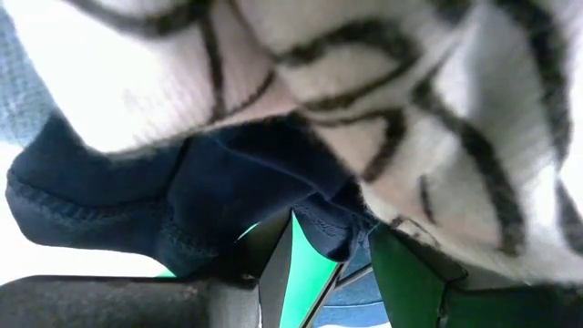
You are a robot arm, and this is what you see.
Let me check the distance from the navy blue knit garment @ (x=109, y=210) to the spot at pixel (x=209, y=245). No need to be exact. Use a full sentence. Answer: The estimated distance from the spot at pixel (x=209, y=245) to the navy blue knit garment @ (x=109, y=210) is 0.02 m.
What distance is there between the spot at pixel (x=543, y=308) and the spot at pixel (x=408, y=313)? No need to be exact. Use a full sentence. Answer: The distance separating the spot at pixel (x=543, y=308) and the spot at pixel (x=408, y=313) is roughly 0.04 m.
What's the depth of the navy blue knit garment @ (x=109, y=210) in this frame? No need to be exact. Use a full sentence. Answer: The navy blue knit garment @ (x=109, y=210) is at a depth of 0.06 m.
